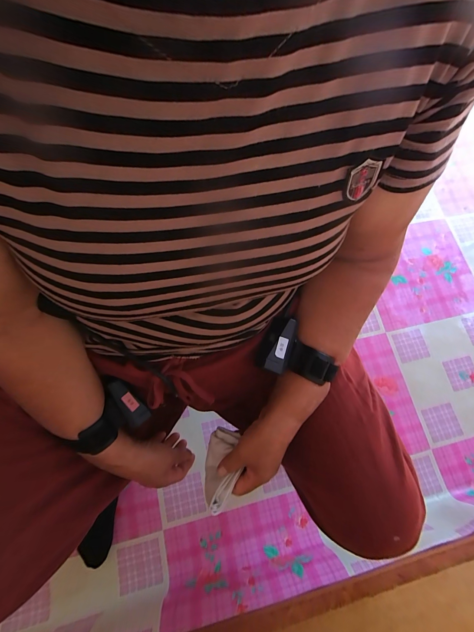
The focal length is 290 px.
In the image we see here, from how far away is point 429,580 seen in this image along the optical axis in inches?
19.20

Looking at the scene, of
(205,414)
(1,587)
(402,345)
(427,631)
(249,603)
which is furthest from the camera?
(402,345)

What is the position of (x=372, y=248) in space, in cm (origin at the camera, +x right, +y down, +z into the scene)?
(14.3, -7.2, 30.1)

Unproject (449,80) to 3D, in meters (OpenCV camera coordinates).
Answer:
(0.126, -0.139, 0.168)

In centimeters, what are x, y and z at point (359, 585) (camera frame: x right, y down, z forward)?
(22.1, 48.5, 51.3)

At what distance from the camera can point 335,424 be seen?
347 mm

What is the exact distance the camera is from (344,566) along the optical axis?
1.808ft

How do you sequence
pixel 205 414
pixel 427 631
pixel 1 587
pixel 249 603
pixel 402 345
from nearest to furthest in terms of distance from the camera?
pixel 1 587 < pixel 427 631 < pixel 249 603 < pixel 205 414 < pixel 402 345

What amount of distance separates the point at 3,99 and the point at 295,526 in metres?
0.841

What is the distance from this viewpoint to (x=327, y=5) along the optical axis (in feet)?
0.420

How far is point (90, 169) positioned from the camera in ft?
0.484

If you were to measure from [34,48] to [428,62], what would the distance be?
0.620 ft

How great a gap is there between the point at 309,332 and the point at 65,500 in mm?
360

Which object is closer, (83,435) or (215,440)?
(83,435)

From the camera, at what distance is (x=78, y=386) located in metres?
0.310

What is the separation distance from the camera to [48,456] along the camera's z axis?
0.345m

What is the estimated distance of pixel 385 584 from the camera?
0.507m

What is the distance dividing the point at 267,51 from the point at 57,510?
466 mm

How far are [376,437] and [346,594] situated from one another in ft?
1.222

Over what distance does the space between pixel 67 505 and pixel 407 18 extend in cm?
51.8

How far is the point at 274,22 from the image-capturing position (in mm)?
122

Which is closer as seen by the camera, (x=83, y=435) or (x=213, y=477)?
(x=83, y=435)

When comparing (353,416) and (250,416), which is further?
(250,416)
